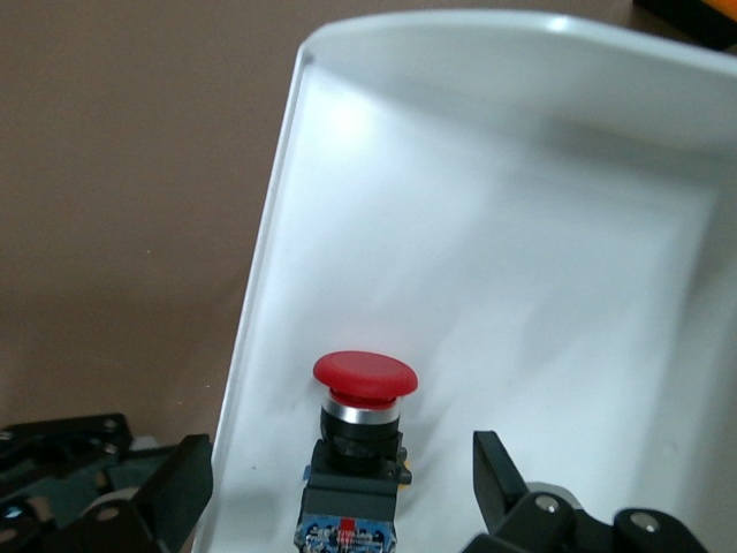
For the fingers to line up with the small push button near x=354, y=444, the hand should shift 0.2 inches right.
